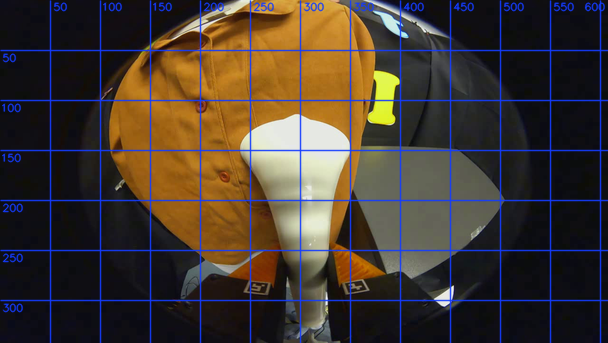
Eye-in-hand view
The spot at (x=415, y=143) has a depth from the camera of 0.750 metres.
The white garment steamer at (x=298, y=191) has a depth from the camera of 0.110 metres.
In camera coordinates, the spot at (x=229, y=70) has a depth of 0.098 metres.
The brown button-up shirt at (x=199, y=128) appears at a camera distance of 0.125 metres.
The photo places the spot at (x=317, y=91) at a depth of 0.124 metres.
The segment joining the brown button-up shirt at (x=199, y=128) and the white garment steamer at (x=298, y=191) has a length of 0.126 metres.
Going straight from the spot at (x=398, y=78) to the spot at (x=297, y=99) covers 0.727 metres.
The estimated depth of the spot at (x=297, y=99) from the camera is 0.126 metres.
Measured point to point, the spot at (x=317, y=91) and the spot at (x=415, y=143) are 0.905 metres apart.
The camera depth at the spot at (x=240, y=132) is 0.133 metres.
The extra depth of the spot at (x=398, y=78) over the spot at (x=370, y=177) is 0.242 metres.
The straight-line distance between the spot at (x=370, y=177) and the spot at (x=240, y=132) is 0.209 metres.
